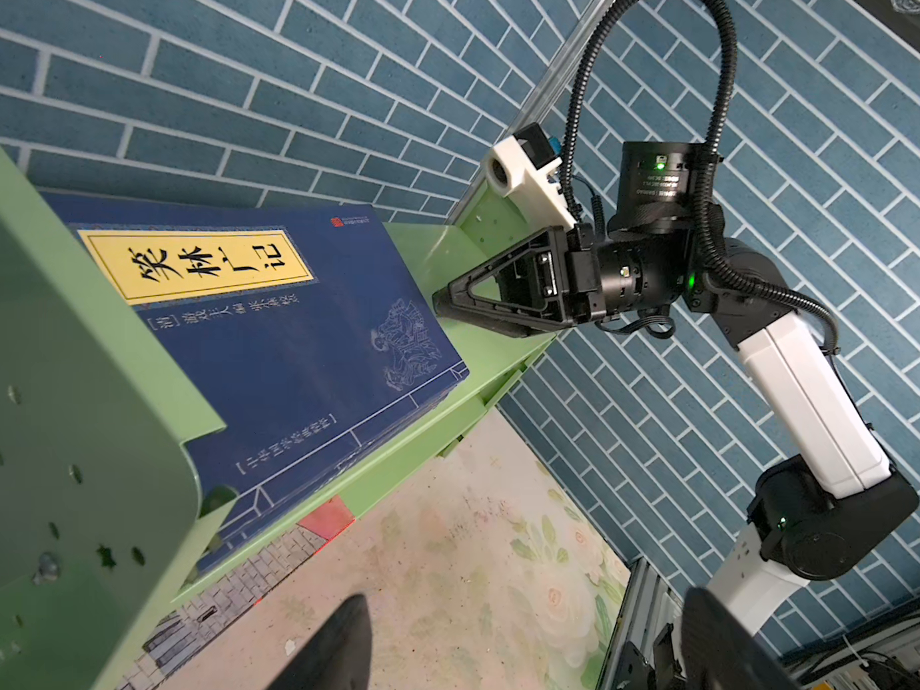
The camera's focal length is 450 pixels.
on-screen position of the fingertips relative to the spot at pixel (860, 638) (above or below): above
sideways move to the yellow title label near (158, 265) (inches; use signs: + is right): -6.1
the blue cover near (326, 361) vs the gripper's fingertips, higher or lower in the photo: higher
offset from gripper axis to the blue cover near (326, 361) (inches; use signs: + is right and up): [-4.0, -0.9]
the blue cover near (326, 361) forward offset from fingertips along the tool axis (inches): 5.8
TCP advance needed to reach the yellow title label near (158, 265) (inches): 5.1
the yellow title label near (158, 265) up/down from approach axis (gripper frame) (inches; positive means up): 1.3
